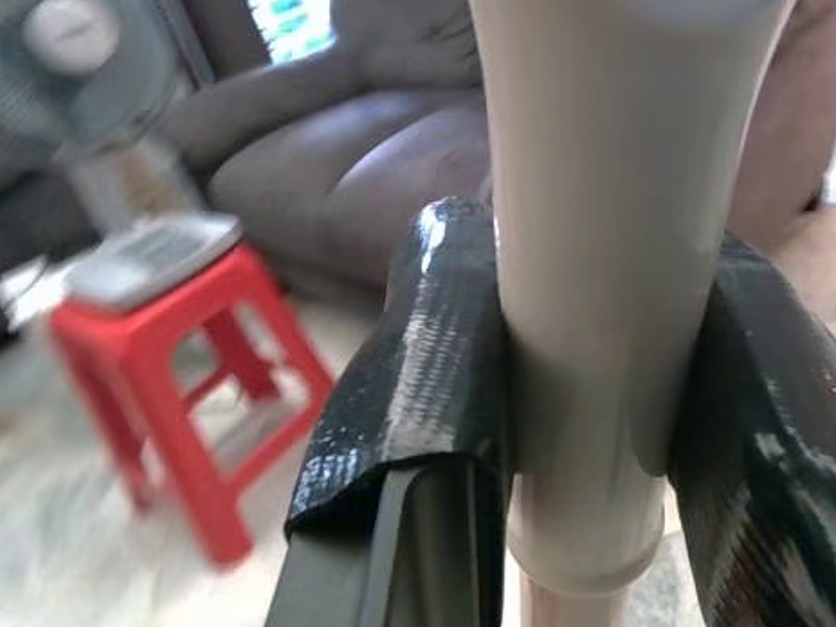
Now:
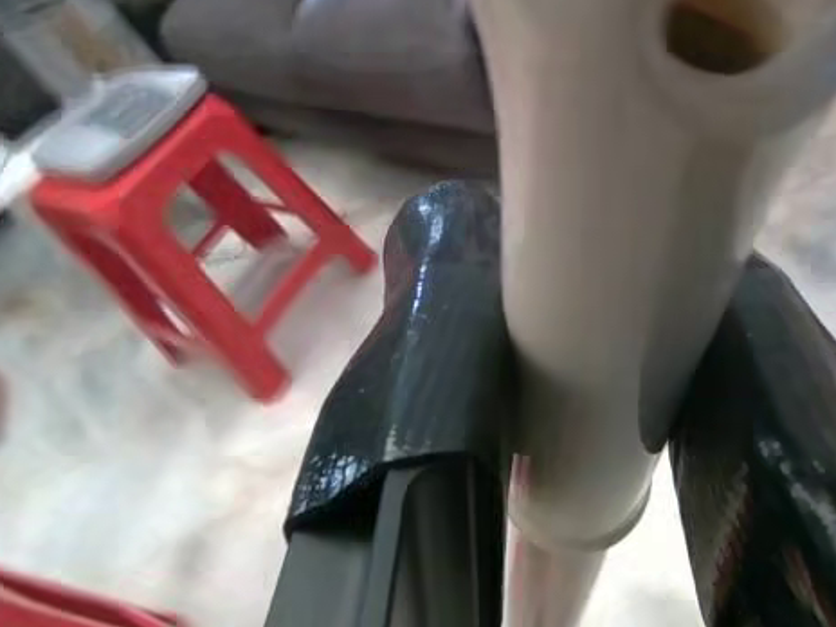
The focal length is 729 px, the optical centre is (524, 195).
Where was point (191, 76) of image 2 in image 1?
[229, 225]
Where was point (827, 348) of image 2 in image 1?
on the gripper
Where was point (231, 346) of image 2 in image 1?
[199, 501]
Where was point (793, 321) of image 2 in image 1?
on the gripper
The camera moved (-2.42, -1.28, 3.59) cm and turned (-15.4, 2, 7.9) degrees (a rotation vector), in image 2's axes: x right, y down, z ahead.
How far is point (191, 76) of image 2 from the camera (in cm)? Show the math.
In image 1: (229, 225)
Lens distortion: small
With the camera's turn undone = (229, 225) rotated by (15.4, -2, -7.9) degrees = (187, 70)
Shift in y = 70 - 76 = -6 px, too small to triangulate
Estimated depth ~ 106.3 cm
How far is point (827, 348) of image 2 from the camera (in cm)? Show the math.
In image 1: it moves with the camera, so can't triangulate
Estimated depth ~ 6.8 cm
